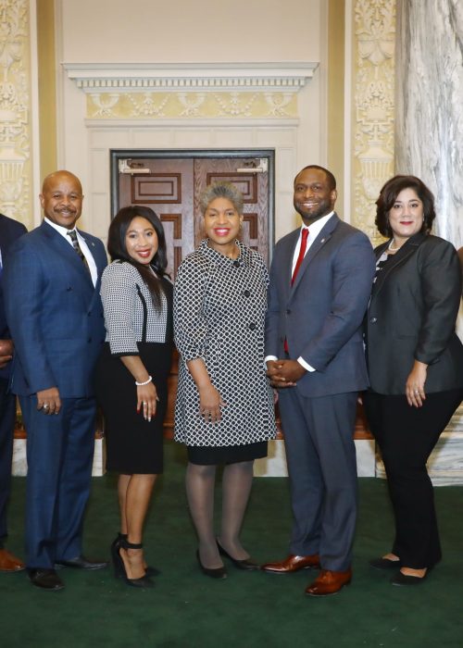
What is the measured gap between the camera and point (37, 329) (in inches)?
126

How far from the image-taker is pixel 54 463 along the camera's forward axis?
3.33 meters

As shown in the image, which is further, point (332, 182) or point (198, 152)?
point (198, 152)

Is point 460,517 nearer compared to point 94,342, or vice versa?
point 94,342

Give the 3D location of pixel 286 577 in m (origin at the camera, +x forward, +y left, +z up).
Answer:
(3.40, -0.23, -1.07)

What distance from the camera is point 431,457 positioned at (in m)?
4.86

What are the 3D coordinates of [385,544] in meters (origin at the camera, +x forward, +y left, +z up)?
(3.85, -0.74, -1.06)

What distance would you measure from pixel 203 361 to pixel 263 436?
422mm

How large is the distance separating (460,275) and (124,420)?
1.48 meters

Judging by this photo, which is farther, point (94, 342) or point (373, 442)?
point (373, 442)

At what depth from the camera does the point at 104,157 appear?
7.40m

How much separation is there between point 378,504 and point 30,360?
227 centimetres

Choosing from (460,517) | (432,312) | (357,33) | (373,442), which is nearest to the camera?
(432,312)

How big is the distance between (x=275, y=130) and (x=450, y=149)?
304cm

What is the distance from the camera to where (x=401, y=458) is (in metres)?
3.29

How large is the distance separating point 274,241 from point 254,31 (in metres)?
1.90

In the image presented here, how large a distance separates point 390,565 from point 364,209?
432cm

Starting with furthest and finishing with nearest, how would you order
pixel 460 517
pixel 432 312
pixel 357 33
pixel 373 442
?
pixel 357 33 → pixel 373 442 → pixel 460 517 → pixel 432 312

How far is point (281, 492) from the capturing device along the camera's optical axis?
4.80 meters

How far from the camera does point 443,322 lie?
3119 mm

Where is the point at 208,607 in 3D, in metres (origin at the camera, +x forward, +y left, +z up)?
(3.09, 0.09, -1.09)

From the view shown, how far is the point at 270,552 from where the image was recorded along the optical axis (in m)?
3.76

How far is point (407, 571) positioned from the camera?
3.36m
